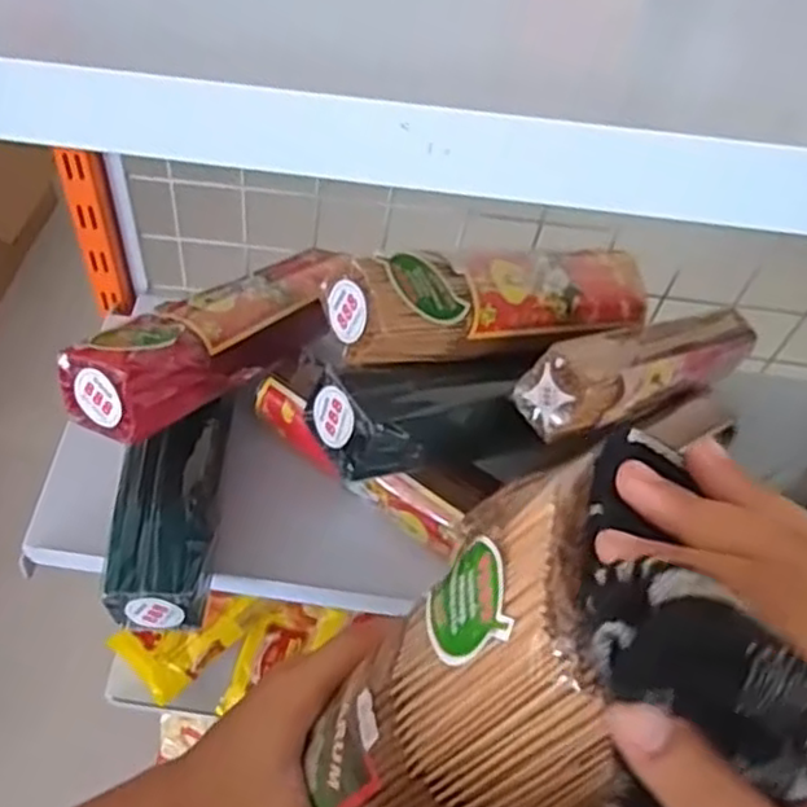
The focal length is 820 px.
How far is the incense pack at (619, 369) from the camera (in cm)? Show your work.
Edges: (516, 409), (755, 332)
True size ≈ 19.1 cm
Apparent size = √((755 - 516)² + (409 - 332)²) = 251 px
Distance = focal length × true size / apparent size = 820 × 19.1 / 251 = 62.4 cm
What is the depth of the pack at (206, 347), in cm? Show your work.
Edges: (69, 415), (350, 261)
True size ≈ 24.2 cm
Apparent size = √((350 - 69)² + (415 - 261)²) = 320 px
Distance = focal length × true size / apparent size = 820 × 24.2 / 320 = 62.0 cm
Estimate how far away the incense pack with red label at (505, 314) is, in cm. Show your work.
Edges: (325, 314), (644, 292)
True size ≈ 22.9 cm
Apparent size = √((644 - 325)² + (314 - 292)²) = 320 px
Distance = focal length × true size / apparent size = 820 × 22.9 / 320 = 58.7 cm
